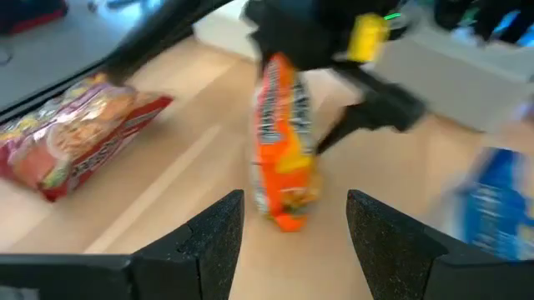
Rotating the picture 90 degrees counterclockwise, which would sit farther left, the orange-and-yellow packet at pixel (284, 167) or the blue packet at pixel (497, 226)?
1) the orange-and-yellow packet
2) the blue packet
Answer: 1)
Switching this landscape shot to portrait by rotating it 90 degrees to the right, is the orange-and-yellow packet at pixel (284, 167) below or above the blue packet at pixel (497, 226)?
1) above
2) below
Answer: 1)
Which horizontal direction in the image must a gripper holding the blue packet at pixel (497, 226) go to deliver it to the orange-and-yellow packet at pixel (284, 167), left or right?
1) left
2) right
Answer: 1)
